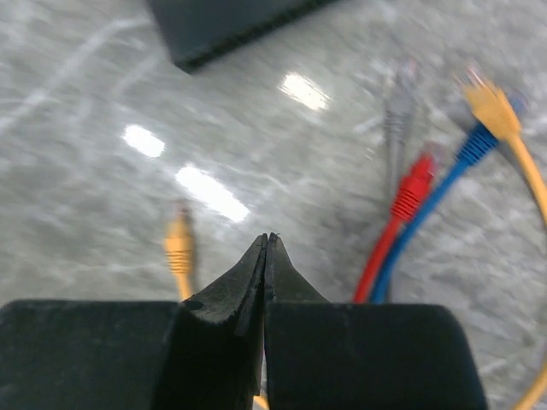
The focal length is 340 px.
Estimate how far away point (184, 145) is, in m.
0.199
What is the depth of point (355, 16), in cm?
17.9
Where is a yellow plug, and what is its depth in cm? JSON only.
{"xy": [177, 243], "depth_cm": 19.5}
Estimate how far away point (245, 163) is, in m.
0.196
